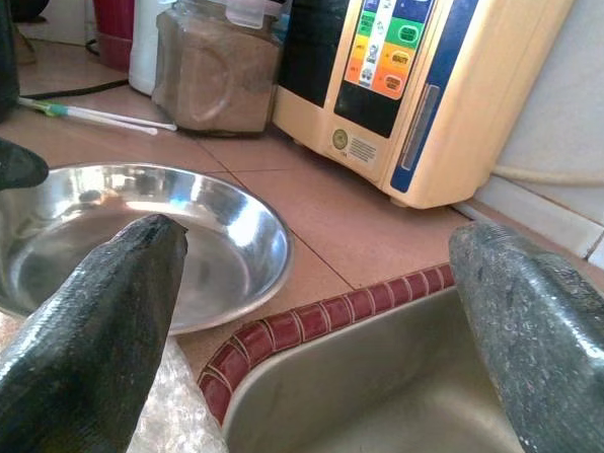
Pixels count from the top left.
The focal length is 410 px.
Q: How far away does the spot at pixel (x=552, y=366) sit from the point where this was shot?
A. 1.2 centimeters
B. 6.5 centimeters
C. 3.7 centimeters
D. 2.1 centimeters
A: B
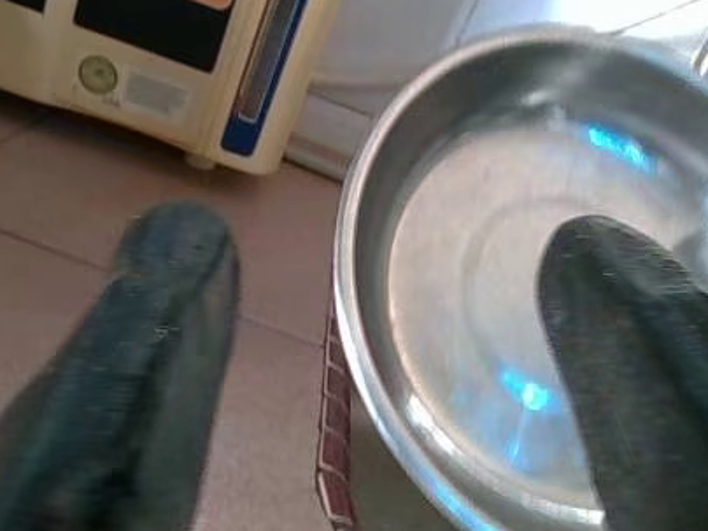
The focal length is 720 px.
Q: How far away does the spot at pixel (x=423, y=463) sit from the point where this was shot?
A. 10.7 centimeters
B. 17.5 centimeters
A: B
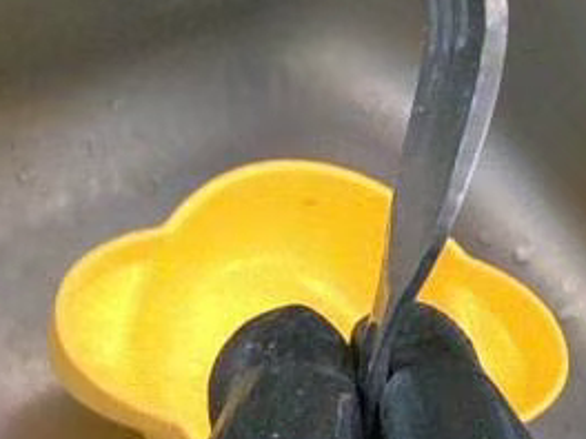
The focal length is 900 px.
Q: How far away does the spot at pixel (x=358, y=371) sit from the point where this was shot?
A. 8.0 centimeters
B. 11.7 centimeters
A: A
